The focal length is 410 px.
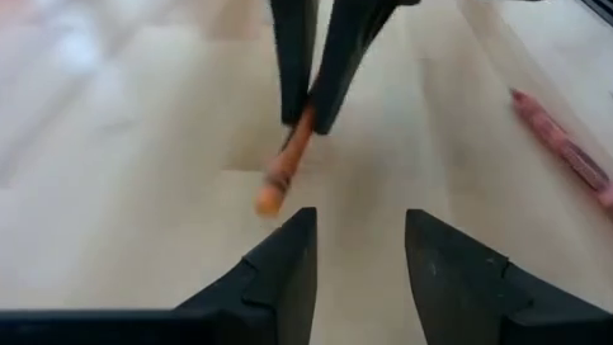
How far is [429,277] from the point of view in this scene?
0.087m

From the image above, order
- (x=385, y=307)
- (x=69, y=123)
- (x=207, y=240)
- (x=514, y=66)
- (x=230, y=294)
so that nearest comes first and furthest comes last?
(x=230, y=294) → (x=385, y=307) → (x=207, y=240) → (x=69, y=123) → (x=514, y=66)

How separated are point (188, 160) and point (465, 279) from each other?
0.133 meters

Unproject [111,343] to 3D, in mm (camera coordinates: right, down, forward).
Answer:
(-17, 15, 37)

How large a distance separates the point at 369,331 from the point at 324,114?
0.074m

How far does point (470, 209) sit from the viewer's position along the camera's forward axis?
0.151m

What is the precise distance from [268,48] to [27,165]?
14.0 cm

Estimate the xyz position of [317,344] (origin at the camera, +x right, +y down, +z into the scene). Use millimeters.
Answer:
(3, 48, 116)

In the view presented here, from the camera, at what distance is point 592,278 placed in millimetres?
128

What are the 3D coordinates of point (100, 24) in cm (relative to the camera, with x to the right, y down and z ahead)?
(-14.1, -10.2, 28.3)

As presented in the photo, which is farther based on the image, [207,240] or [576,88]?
[576,88]

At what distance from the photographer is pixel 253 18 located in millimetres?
286

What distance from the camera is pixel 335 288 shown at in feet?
0.424

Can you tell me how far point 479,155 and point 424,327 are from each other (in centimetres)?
10.4

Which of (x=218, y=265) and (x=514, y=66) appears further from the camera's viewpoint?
(x=514, y=66)

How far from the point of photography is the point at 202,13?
0.296 meters

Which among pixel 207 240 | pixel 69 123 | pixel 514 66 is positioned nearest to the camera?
pixel 207 240

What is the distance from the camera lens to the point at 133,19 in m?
0.290

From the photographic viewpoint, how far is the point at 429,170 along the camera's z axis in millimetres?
167

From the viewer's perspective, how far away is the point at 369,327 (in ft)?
0.392

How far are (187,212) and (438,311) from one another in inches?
3.99

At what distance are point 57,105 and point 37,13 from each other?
0.141 m
